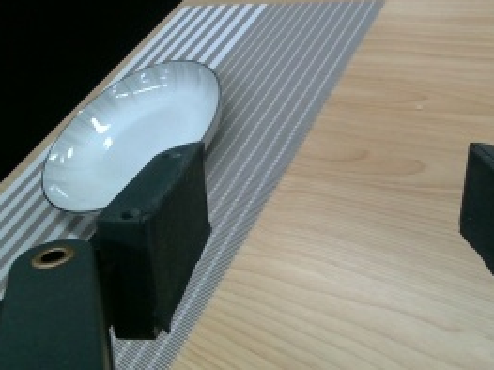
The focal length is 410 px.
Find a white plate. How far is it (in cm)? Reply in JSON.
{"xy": [154, 113], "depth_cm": 41.9}
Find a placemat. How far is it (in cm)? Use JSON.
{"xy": [277, 47], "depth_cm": 42.3}
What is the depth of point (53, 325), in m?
0.052
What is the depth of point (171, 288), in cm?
7.7
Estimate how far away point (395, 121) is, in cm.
30.5
